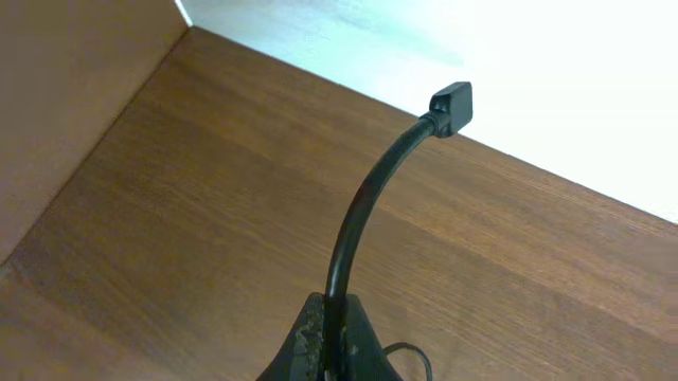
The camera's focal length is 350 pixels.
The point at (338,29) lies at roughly 41 cm from the camera.
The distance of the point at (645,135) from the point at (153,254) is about 56 cm.
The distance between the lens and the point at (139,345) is 39 cm.
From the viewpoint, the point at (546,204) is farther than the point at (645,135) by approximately 10 cm.
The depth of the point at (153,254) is 43 cm.
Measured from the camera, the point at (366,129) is 48 cm away.
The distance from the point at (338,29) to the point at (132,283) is 39 cm.
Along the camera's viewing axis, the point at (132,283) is 41 cm out.
